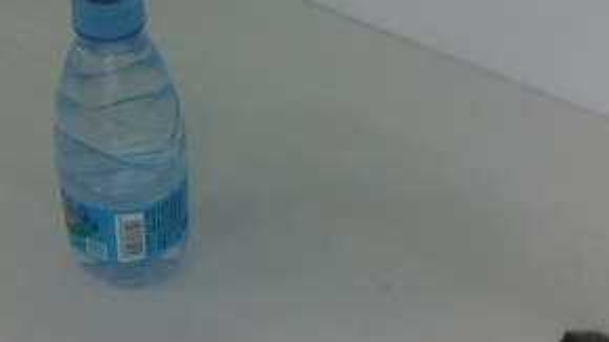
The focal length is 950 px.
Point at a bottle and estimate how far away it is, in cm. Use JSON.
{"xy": [118, 108], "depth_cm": 42.0}
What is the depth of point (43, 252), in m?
0.528
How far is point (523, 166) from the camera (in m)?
0.583
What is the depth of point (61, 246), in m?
0.533
